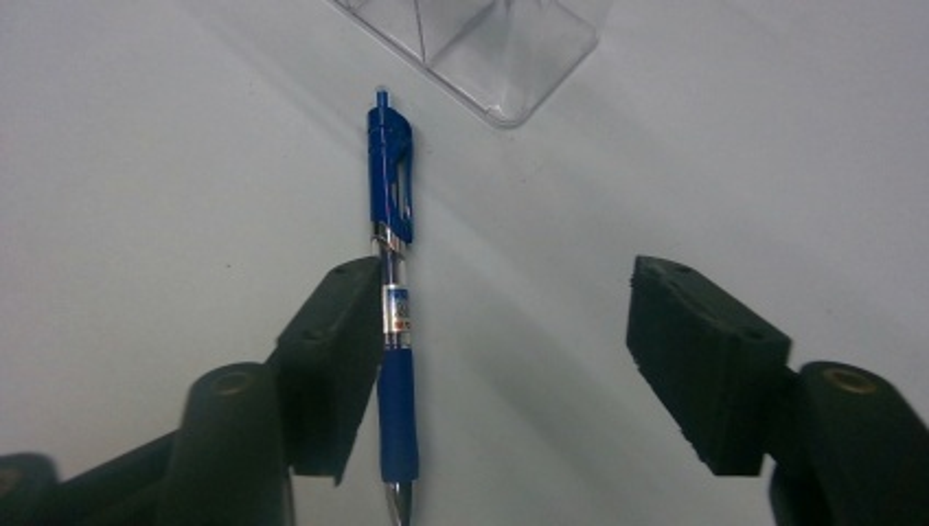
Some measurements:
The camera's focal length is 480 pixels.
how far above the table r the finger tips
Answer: I'd estimate 4.9 cm.
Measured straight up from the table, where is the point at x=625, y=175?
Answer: Its height is 0.0 cm.
